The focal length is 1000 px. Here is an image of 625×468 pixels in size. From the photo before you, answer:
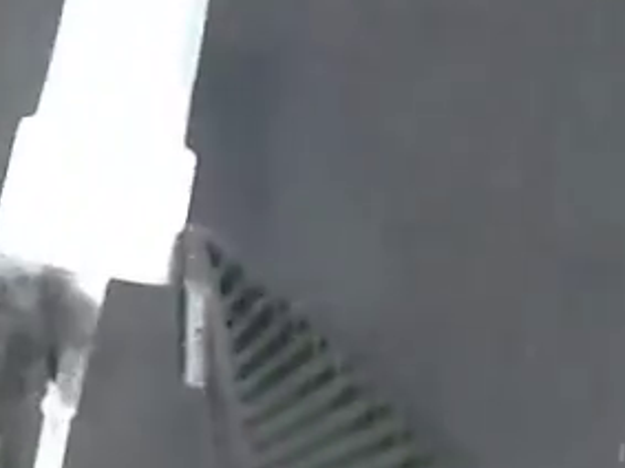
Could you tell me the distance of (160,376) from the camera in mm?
179

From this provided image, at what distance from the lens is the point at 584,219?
19.3 cm

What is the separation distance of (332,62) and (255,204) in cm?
2.8

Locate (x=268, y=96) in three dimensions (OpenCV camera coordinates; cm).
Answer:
(-0.7, -2.3, 16.7)

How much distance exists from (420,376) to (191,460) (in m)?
0.05

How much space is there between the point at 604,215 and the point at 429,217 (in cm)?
3.4

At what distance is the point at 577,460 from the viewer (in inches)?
8.33

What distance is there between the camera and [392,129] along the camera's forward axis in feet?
0.58

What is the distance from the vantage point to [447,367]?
196 mm

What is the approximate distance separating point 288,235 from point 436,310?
3.3cm

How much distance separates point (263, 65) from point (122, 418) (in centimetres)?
6.8

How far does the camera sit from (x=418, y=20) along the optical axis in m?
0.17

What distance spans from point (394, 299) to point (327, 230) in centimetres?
1.9

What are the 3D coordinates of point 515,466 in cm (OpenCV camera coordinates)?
(3.9, 4.5, 20.8)

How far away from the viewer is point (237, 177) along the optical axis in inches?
6.71

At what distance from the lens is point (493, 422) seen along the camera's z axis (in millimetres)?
203

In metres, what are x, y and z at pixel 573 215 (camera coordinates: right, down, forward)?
(0.047, -0.004, 0.192)

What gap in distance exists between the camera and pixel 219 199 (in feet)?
0.56
